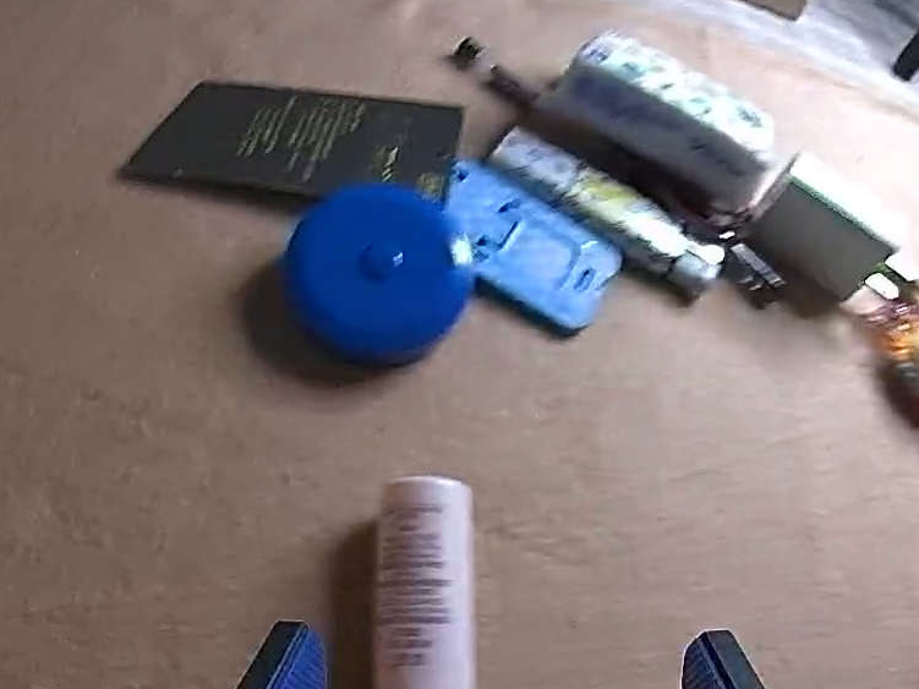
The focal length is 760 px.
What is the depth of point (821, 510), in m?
0.215
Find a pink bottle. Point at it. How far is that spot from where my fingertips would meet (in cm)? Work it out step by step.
Where the fingertips would meet: pixel (502, 634), depth: about 13.1 cm
Pink bottle: pixel (425, 597), depth: about 15.4 cm
Forward = object depth - fingertip depth = 15.4 - 13.1 = 2.3 cm
Right of the fingertips: about -1.6 cm
Down from the fingertips: about -0.2 cm
Distance = sqrt(forward^2 + right^2 + down^2) = sqrt(2.3^2 + (-1.6)^2 + (-0.2)^2) = 2.8 cm
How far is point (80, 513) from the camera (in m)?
0.156
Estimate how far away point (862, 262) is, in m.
0.241
